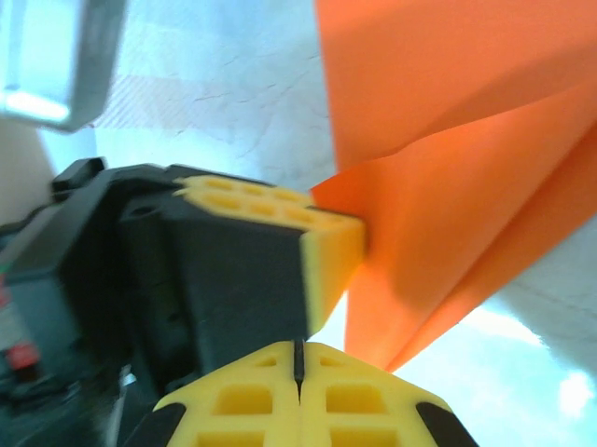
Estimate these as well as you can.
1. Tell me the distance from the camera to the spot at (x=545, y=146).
Its depth is about 0.082 m.
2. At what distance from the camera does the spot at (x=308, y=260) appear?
Roughly 0.101 m.
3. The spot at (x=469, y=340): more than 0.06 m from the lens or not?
yep
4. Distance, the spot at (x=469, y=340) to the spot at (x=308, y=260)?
Roughly 0.054 m.
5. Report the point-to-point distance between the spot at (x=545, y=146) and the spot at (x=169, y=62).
It comes to 0.257 m.
